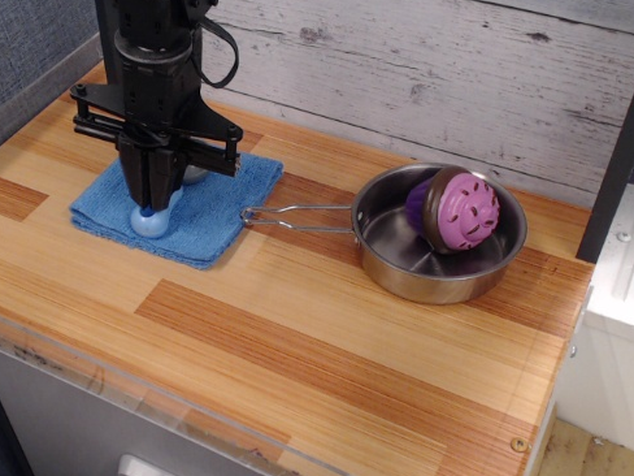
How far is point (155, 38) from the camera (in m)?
0.399
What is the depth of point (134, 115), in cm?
43.9
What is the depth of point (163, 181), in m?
0.463
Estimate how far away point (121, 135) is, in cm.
45.2
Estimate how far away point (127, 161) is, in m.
0.462
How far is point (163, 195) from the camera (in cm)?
47.3
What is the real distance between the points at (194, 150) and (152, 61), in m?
0.067
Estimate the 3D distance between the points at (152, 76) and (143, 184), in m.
0.084
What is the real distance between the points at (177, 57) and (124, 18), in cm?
3.2
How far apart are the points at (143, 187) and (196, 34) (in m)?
0.101
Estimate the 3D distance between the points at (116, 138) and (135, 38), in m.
0.069
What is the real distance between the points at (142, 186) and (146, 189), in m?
0.008
